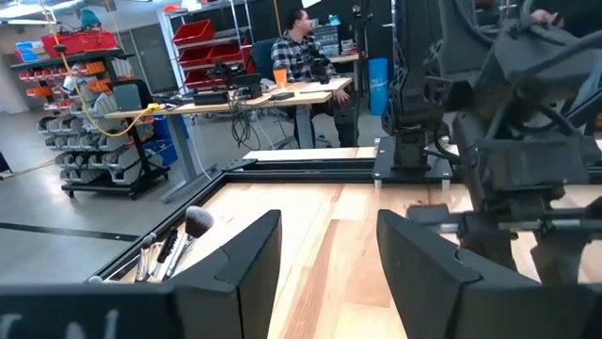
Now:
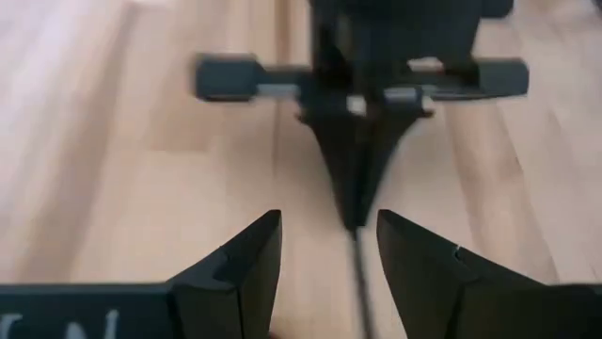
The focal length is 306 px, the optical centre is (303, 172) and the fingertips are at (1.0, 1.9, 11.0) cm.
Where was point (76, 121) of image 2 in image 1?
[304, 281]
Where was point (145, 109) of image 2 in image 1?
[344, 278]
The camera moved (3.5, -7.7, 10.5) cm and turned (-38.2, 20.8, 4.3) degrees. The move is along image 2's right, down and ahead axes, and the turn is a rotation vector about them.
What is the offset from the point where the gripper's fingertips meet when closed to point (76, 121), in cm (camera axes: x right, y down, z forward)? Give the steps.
Same point in image 1: (304, 281)
Lens distortion: small
With the camera's turn undone = (304, 281) rotated by (38.2, -20.8, -4.3) degrees = (185, 71)
Shift in x = 185 − 76 = 109 px
Pixels from centre = 185 − 303 = -118 px
Depth = (focal length × move right − pixels from centre × move ahead) / shift = (306 × 3.5 − (-118) × 10.5) / 109 = (1071 − (-1239)) / 109 = 2310 / 109 = 21.2 cm
Right of the camera ≈ -15.9 cm
Down from the camera ≈ -3.6 cm
Offset = (right, down, depth) − fingertips = (-15.9, -3.6, 21.2) − (1.0, 1.9, 11.0) = (-16.9, -5.5, 10.2) cm
Is that point where the fingertips would close? no
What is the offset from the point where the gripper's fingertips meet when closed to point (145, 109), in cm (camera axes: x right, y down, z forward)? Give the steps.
Same point in image 1: (344, 278)
Lens distortion: small
With the camera's turn undone = (344, 278) rotated by (38.2, -20.8, -4.3) degrees = (227, 65)
Shift in x = 227 − 145 = 82 px
Pixels from centre = 227 − 303 = -76 px
Depth = (focal length × move right − pixels from centre × move ahead) / shift = (306 × 3.5 − (-76) × 10.5) / 82 = (1071 − (-798)) / 82 = 1869 / 82 = 22.8 cm
Right of the camera = (x − centre x) × depth / focal length = (145 − 303) × 22.8 / 306 = -11.8 cm
Down from the camera = (y − centre y) × depth / focal length = (109 − 172) × 22.8 / 306 = -4.7 cm
Offset = (right, down, depth) − fingertips = (-11.8, -4.7, 22.8) − (1.0, 1.9, 11.0) = (-12.8, -6.6, 11.8) cm
Is that point where the fingertips would close? no
